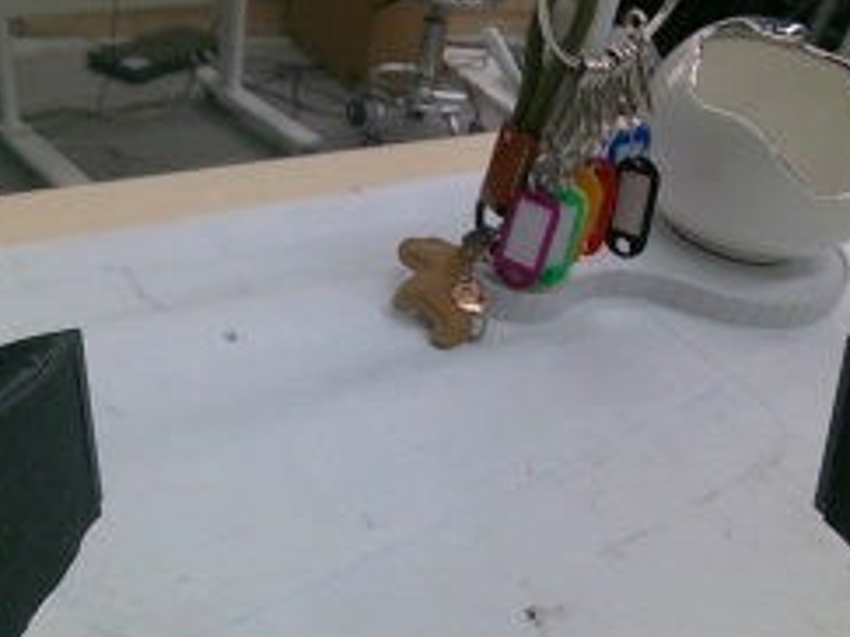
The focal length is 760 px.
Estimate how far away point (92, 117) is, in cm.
188.2
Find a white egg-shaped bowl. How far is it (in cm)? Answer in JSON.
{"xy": [781, 197], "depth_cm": 35.0}
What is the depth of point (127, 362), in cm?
28.1
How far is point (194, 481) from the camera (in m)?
0.242
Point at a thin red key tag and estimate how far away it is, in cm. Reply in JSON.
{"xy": [526, 232], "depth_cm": 32.0}
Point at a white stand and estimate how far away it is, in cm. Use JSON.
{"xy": [218, 78], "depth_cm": 197.9}
